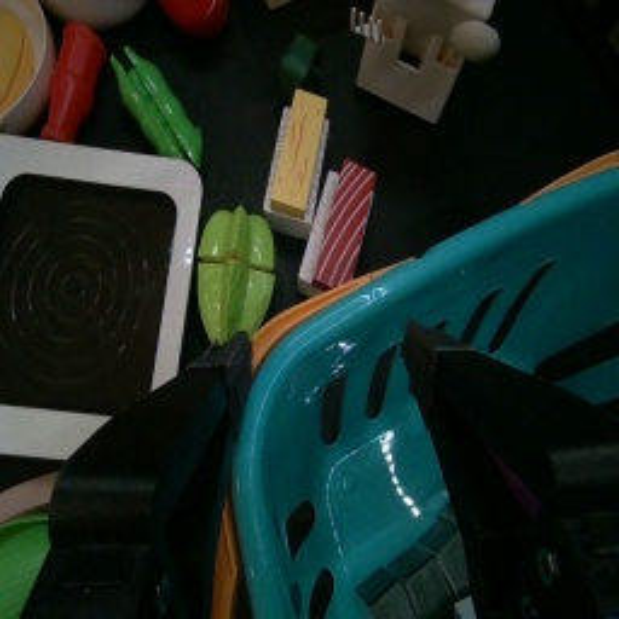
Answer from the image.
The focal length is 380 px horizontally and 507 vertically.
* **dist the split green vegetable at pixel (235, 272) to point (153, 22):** 10.1 in
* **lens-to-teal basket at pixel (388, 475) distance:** 11.1 in
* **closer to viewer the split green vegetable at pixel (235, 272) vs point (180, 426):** point (180, 426)
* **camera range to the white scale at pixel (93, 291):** 11.1 in
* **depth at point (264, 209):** 12.9 in
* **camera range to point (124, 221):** 11.8 in
